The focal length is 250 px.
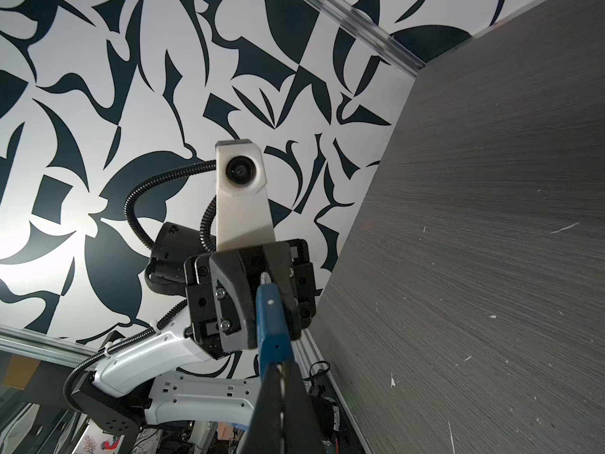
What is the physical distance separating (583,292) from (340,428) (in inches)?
15.38

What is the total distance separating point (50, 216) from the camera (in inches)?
21.95

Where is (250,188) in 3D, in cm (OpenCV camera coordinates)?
(-3.9, -2.6, 18.5)

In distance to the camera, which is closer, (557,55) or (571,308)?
(571,308)

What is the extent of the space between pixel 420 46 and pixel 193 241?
0.742m

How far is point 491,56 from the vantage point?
1.615 feet

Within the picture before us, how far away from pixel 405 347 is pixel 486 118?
0.378 metres

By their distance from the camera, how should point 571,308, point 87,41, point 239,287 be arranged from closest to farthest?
1. point 239,287
2. point 571,308
3. point 87,41

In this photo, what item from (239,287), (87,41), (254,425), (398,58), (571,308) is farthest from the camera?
(398,58)

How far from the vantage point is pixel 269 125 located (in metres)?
0.675

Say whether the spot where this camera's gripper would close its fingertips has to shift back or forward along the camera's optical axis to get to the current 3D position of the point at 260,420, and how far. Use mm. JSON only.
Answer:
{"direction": "back", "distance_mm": 28}

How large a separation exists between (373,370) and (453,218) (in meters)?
0.276

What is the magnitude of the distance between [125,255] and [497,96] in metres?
0.837

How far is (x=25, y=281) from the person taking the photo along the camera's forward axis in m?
0.562

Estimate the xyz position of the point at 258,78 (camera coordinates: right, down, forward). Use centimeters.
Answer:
(-11.6, -35.5, 64.8)

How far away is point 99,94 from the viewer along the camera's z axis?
55.1cm

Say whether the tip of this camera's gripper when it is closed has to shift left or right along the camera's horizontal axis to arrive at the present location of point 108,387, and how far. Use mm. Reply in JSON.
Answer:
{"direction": "left", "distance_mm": 265}

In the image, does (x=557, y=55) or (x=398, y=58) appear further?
(x=398, y=58)

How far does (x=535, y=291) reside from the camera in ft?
0.989

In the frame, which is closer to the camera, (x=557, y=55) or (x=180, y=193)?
(x=557, y=55)

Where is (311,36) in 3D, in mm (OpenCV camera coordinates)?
(20, -463, 669)

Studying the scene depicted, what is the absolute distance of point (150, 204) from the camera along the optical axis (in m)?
0.616

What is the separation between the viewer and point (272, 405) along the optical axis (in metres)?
0.070

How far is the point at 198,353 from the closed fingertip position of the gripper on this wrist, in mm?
256

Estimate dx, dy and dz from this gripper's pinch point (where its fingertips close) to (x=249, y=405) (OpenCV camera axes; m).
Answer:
(-0.079, 0.222, 0.312)

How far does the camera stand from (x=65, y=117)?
0.538 m

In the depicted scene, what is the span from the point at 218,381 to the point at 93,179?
52.6 cm
